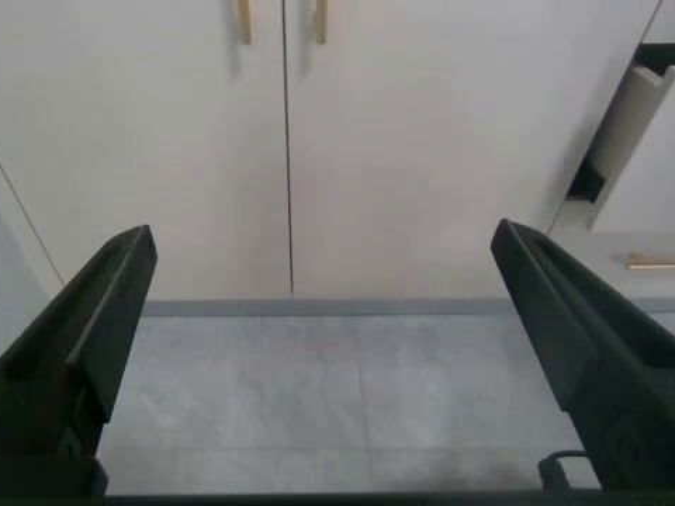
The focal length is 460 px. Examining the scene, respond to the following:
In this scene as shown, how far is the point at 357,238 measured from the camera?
0.764m

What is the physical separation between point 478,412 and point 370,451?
21.8 centimetres

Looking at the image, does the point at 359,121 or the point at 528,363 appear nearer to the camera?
the point at 359,121

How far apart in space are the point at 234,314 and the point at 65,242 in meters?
0.370

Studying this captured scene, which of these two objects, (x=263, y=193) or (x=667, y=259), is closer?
(x=263, y=193)

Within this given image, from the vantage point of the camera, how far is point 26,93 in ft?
1.746

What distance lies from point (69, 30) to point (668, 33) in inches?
27.25

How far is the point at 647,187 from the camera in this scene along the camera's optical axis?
0.656 meters

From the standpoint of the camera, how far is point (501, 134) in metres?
0.645

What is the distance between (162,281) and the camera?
2.598 ft

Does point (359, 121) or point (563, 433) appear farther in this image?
point (563, 433)

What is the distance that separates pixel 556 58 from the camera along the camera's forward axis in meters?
0.577

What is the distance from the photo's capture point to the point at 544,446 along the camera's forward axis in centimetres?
83.1

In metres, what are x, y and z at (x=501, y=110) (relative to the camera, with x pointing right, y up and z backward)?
(0.212, 0.186, -0.619)

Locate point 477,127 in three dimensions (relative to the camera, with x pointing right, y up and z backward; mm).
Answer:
(186, 168, -633)

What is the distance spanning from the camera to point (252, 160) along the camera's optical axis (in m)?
0.638

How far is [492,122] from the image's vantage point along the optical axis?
0.632m

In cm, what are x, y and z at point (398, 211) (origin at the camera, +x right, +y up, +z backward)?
(9.4, 6.5, -72.8)

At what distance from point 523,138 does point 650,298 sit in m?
0.517

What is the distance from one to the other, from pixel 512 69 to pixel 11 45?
1.949 feet

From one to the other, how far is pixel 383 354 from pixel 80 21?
29.28 inches
